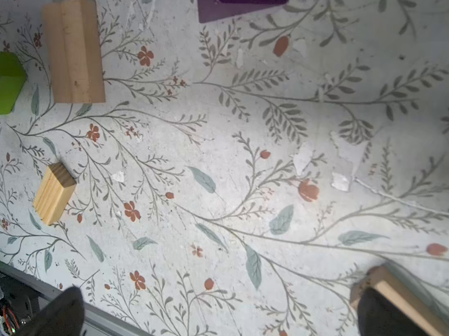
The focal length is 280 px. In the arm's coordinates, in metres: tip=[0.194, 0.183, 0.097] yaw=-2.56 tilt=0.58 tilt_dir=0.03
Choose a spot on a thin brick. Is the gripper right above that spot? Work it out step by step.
Thin brick: at (408, 301)
Going straight down, the gripper lands at: (289, 208)
Offset right in the picture ~ 0.065 m
Offset up in the picture ~ -0.029 m
Picture right, in the arm's axes = (cos(yaw), sin(yaw)) = (cos(-2.56), sin(-2.56)) = (-0.836, -0.549)
Picture up, in the arm's axes = (-sin(yaw), cos(yaw)) = (0.549, -0.836)
Move = offset right * picture right + offset up * picture up = 0.065 * (-0.836, -0.549) + (-0.029) * (0.549, -0.836) = (-0.070, -0.011) m
Goal = tip + move = (0.194, 0.183) + (-0.070, -0.011) = (0.124, 0.172) m
Length of the move = sqrt((-0.070)**2 + (-0.011)**2) = 0.071 m
Lined up (within 0.02 m)? 0.071 >= 0.02, so no
